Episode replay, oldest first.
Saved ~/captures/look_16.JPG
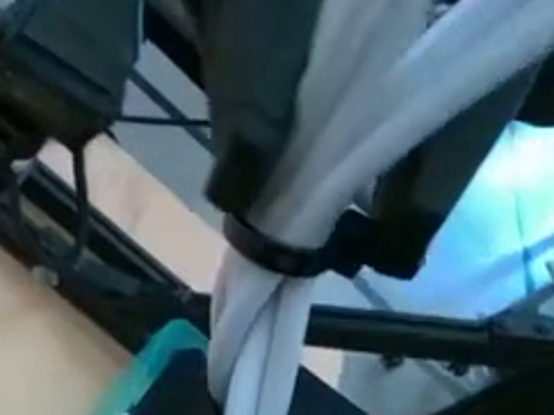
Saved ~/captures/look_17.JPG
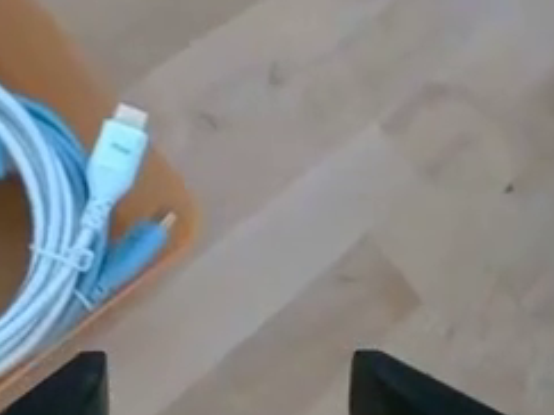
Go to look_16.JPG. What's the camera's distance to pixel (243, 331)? about 0.09m
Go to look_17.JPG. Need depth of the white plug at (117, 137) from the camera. about 0.30m
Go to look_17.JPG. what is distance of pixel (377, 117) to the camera about 0.44m
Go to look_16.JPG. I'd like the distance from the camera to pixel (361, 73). about 0.08m
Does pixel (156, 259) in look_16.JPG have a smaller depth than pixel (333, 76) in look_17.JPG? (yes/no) no
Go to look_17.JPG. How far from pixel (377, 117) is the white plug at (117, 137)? about 0.19m
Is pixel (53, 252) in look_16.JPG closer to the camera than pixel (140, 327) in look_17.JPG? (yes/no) no
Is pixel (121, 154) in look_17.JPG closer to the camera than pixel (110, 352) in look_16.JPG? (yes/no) yes
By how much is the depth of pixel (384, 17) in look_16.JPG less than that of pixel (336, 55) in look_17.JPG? 0.36m
